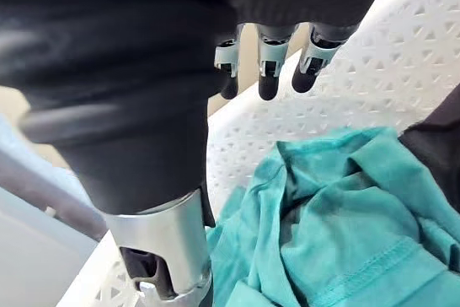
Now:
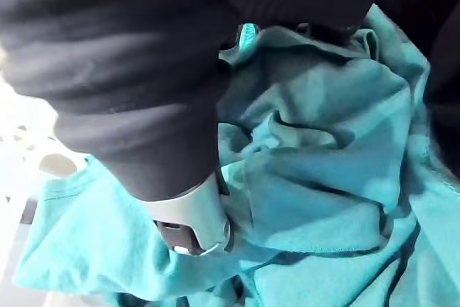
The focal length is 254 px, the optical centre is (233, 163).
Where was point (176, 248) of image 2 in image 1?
on the gripper
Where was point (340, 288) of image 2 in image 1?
out of view
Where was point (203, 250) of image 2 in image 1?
on the gripper
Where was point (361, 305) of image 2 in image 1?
out of view
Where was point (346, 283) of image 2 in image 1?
out of view
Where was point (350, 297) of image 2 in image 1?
out of view
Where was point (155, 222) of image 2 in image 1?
on the gripper
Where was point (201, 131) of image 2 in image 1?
on the gripper
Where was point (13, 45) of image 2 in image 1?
on the gripper
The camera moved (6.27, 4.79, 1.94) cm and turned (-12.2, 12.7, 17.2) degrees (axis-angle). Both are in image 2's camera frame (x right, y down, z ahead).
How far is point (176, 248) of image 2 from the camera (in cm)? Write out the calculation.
Same point in image 1: it moves with the camera, so can't triangulate
Estimated depth: about 9.1 cm
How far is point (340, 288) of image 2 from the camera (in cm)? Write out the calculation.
Same point in image 1: out of view, so can't triangulate
Estimated depth: about 10.8 cm
